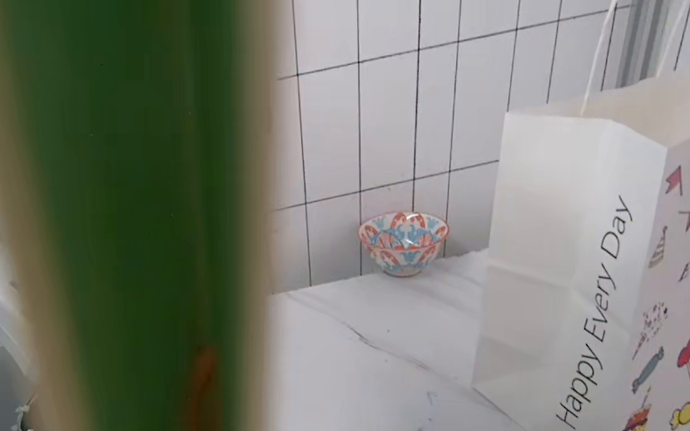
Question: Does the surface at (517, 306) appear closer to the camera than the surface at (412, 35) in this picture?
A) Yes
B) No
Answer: A

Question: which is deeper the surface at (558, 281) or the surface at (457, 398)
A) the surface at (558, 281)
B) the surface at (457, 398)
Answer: B

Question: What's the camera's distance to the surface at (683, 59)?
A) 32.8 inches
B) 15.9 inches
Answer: A

